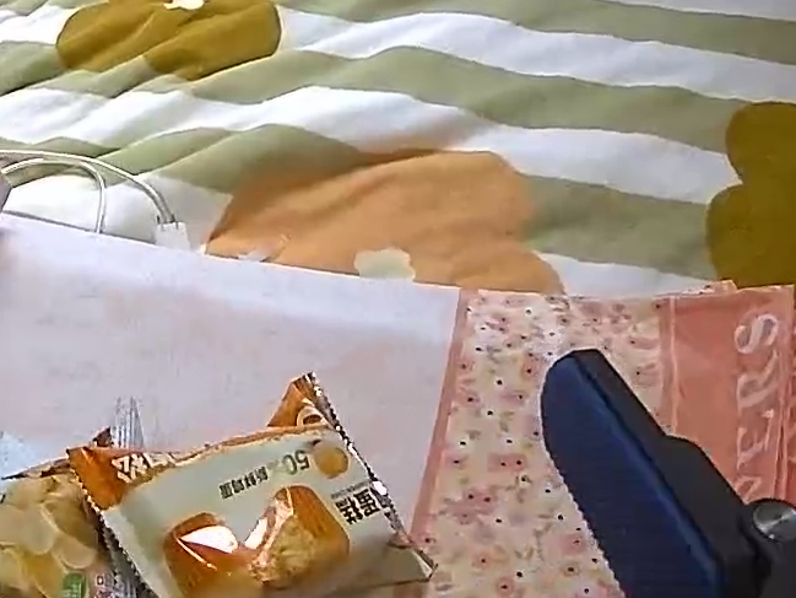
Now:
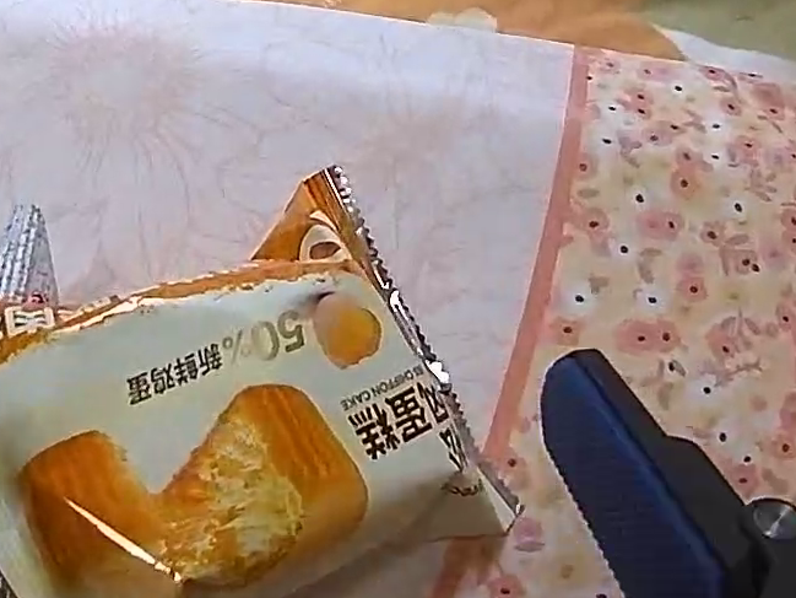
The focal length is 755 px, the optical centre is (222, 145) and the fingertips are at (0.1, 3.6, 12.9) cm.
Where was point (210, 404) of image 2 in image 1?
[264, 496]
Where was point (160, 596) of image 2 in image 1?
[250, 592]
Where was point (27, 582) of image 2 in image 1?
out of view
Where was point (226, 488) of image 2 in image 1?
[278, 536]
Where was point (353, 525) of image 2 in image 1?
[342, 559]
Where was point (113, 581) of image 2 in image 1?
[223, 588]
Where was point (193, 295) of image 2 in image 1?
[247, 443]
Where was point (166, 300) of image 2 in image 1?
[233, 446]
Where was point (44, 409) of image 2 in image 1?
[175, 504]
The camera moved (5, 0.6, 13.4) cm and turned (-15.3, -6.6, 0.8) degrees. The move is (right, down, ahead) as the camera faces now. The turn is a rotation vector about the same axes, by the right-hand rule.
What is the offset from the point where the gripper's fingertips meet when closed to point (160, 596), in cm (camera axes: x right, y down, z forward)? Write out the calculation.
Match in image 1: (250, 592)
Lens distortion: too large to triangulate
Estimated depth ≈ 12.0 cm
Right of the camera ≈ -1.1 cm
Down from the camera ≈ 8.2 cm
From the fingertips = (right, down, depth) − fingertips = (-1.1, 8.2, 12.0) − (0.1, 3.6, 12.9) = (-1.2, 4.6, -0.9) cm
Would the fingertips close on that exact spot? no
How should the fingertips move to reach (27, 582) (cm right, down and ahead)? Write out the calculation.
Match in image 1: out of view, so can't triangulate
Estimated depth ≈ 12.5 cm
Right of the camera ≈ -3.8 cm
Down from the camera ≈ 8.5 cm
From the fingertips = (right, down, depth) − fingertips = (-3.8, 8.5, 12.5) − (0.1, 3.6, 12.9) = (-3.9, 4.9, -0.4) cm
Would the fingertips close on that exact spot? no
